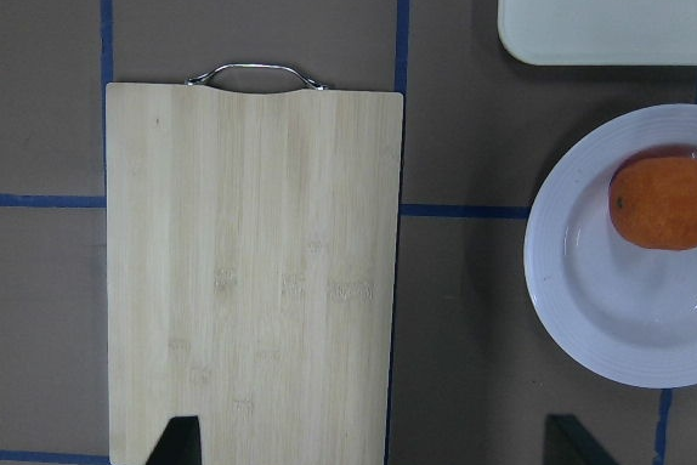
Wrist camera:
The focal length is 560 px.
1. Relative to the gripper, how far over to the left or right is the plate at pixel x=621, y=305?
23 centimetres right
2. Along the approach direction, how far is the plate at pixel x=621, y=305 past the fingertips?
30 centimetres
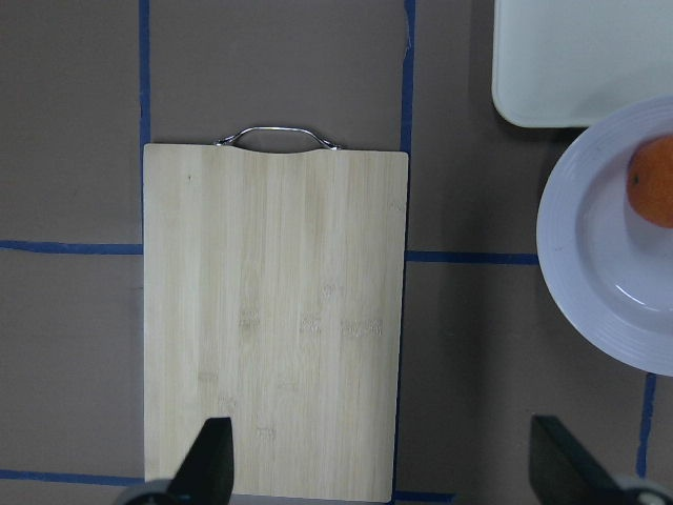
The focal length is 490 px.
3. Relative to the gripper, how far over to the left or right is the plate at pixel x=606, y=260?
23 centimetres right
4. Along the approach direction, how far is the plate at pixel x=606, y=260 past the fingertips?
28 centimetres
